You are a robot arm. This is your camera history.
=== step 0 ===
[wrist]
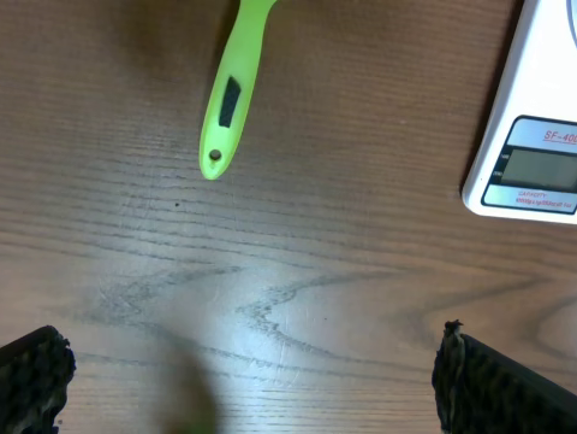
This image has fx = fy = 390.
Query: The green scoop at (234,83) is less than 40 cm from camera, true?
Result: yes
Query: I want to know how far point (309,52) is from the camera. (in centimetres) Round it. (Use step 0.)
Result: approximately 21 cm
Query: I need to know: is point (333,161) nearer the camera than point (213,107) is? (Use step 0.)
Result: no
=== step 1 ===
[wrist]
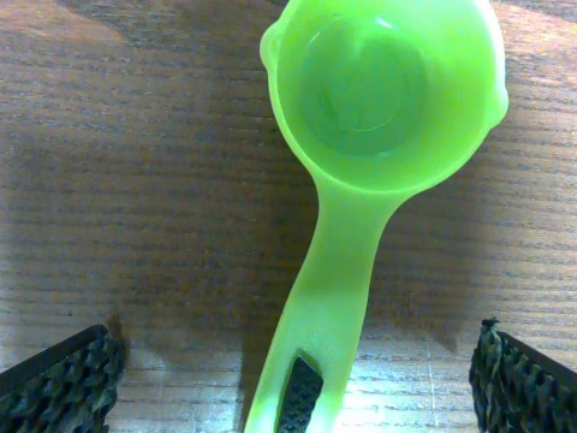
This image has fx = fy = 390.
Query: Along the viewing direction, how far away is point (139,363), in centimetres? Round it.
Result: approximately 10 cm
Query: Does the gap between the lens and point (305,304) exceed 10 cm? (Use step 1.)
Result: no
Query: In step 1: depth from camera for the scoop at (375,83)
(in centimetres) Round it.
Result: approximately 9 cm
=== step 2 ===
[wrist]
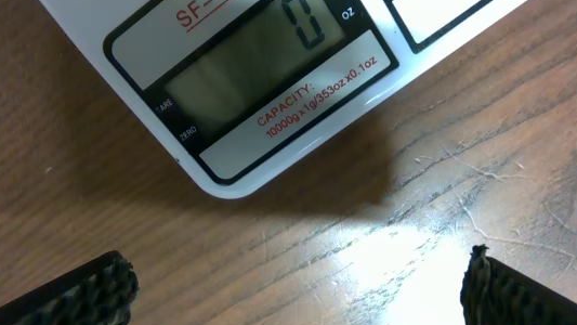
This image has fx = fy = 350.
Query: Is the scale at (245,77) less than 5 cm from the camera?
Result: no
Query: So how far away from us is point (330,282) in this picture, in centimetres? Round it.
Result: approximately 14 cm
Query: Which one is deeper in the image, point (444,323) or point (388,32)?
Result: point (444,323)
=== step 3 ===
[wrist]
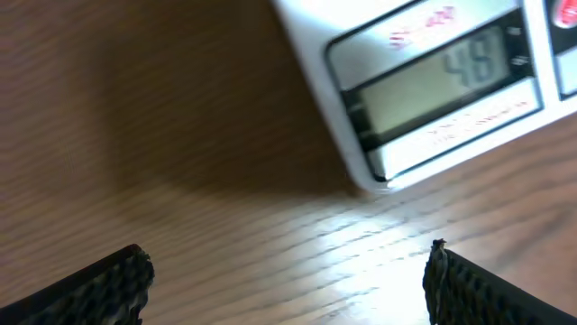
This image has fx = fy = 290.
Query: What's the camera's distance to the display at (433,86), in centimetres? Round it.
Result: approximately 10 cm
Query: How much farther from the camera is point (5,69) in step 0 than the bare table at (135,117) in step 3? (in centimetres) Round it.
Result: 6 cm
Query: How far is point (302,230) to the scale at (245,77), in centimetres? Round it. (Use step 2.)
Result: approximately 6 cm
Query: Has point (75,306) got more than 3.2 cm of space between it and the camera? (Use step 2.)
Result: yes
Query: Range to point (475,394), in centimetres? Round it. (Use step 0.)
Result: approximately 9 cm
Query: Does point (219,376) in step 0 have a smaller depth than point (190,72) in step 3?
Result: no
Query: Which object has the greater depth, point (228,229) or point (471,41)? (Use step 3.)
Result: point (228,229)
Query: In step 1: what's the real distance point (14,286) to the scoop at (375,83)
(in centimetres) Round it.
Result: approximately 10 cm
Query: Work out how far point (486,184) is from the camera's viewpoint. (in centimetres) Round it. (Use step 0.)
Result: approximately 24 cm
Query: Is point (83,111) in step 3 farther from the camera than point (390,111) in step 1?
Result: yes
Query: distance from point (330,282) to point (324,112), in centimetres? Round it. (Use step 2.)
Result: approximately 7 cm
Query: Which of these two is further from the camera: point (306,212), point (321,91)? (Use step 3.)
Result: point (306,212)
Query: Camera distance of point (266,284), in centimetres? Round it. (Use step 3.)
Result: approximately 14 cm
